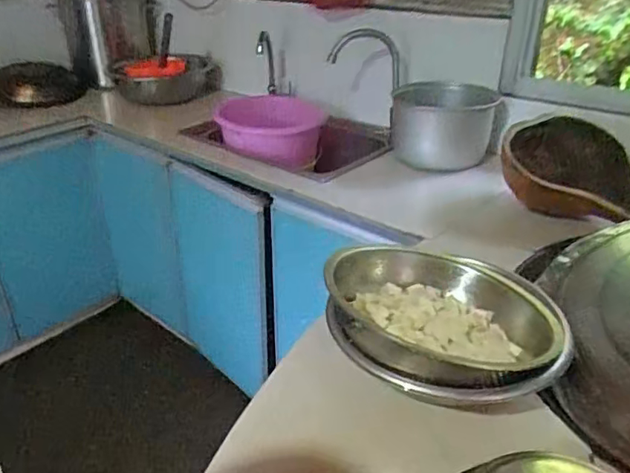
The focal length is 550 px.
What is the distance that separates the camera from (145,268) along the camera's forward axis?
1.773 metres

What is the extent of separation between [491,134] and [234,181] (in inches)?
23.45

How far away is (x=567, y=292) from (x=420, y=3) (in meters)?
0.852

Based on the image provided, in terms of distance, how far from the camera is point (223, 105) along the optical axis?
151.4 centimetres

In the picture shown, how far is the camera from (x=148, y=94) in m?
1.969

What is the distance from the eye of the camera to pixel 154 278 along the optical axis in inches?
70.39

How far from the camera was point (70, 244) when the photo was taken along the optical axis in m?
1.697

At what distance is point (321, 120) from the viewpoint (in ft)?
4.706

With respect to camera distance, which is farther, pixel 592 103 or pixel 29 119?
pixel 29 119

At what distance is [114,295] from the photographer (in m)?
1.839

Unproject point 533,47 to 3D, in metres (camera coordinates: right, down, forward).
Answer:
(0.491, -0.426, 1.285)

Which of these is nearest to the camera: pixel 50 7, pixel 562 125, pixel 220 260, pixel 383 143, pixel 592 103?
pixel 562 125

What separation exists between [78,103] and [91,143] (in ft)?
0.406

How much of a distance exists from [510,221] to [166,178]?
2.975 feet

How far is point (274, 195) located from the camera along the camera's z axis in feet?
4.105

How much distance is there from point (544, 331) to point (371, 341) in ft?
0.708

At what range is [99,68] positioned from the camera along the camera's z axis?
1.961m

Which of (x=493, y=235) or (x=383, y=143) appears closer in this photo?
(x=493, y=235)

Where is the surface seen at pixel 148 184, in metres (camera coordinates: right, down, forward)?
(-0.477, -0.148, 1.561)

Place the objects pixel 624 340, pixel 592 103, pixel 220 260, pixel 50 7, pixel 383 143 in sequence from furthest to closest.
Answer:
pixel 50 7 → pixel 220 260 → pixel 383 143 → pixel 592 103 → pixel 624 340

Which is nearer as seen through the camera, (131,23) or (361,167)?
(361,167)

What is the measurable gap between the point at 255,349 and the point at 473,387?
127.3cm

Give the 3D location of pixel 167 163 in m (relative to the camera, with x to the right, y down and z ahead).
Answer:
(-0.405, -0.201, 1.496)
